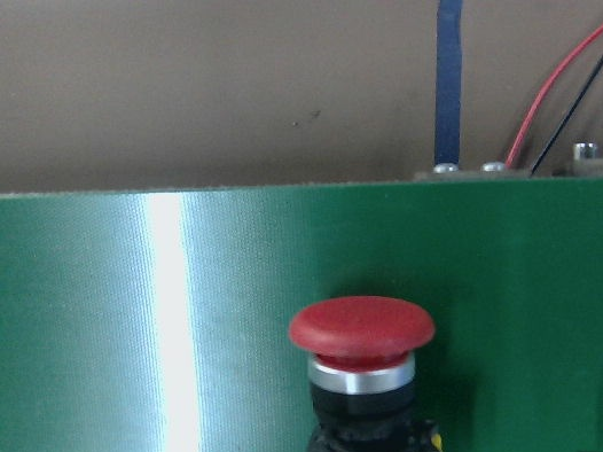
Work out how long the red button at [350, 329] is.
4.0 cm
